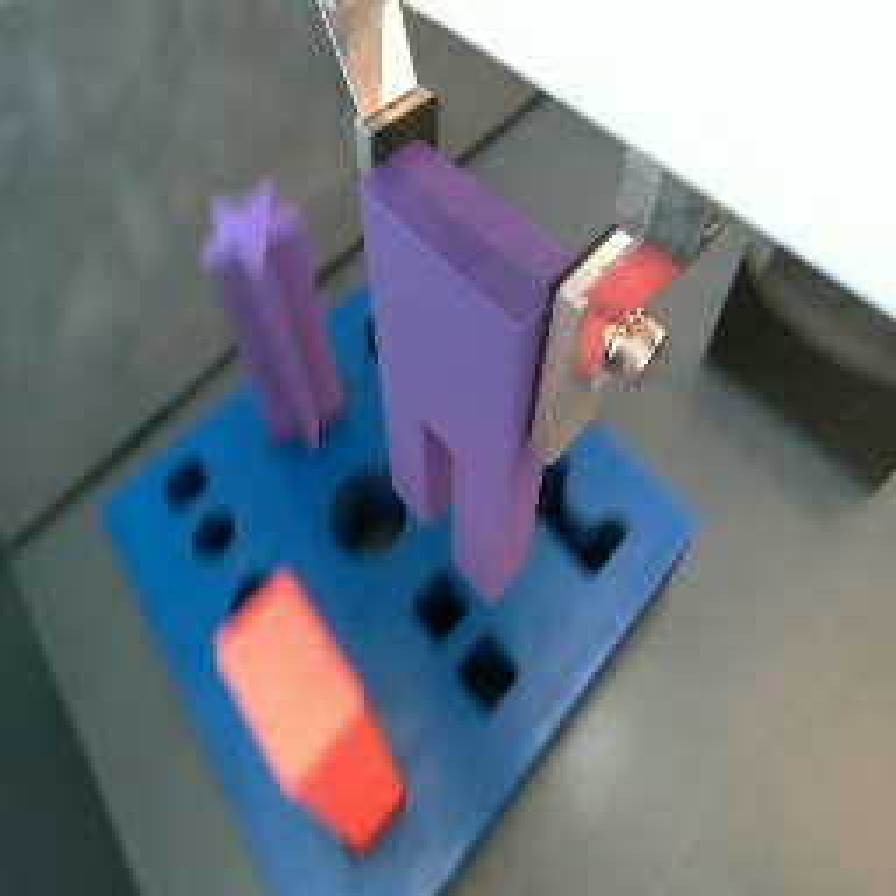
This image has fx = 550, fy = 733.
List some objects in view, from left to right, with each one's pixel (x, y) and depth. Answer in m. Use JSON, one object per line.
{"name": "red block", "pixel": [292, 684], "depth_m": 0.151}
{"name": "blue peg board", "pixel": [470, 694], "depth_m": 0.286}

